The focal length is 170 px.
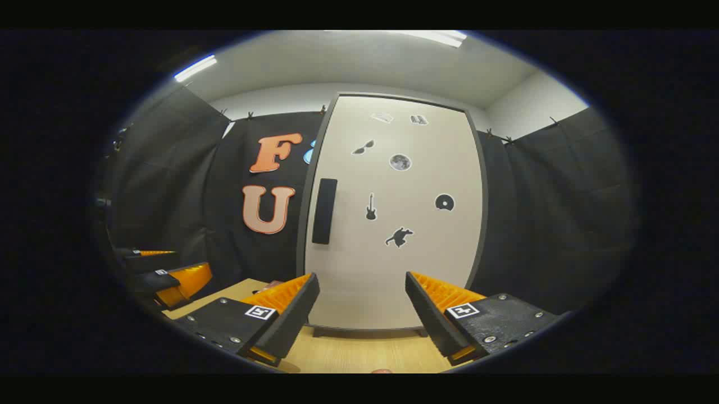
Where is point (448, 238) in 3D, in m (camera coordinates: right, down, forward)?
(0.186, 0.054, 0.319)

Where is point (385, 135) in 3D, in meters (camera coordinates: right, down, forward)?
(0.057, -0.201, 0.333)

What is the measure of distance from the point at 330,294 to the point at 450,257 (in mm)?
278

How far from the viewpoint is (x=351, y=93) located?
347 mm

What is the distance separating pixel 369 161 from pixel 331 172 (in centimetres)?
8.3

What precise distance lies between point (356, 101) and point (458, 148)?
294 mm

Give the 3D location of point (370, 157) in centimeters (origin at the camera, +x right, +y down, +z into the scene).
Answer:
(2.2, -13.4, 33.2)

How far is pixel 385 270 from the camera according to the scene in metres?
0.326

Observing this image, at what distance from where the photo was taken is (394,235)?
326mm

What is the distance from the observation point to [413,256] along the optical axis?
0.323 m

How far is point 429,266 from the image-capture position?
12.63 inches

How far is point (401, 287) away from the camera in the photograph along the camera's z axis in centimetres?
32.4

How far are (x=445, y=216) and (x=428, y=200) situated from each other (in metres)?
0.053

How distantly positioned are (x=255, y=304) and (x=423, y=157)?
0.385m

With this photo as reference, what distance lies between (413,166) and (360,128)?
0.156 meters

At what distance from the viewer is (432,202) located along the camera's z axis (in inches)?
12.73

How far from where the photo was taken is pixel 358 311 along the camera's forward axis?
331 mm

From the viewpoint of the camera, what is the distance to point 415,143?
32.9 centimetres
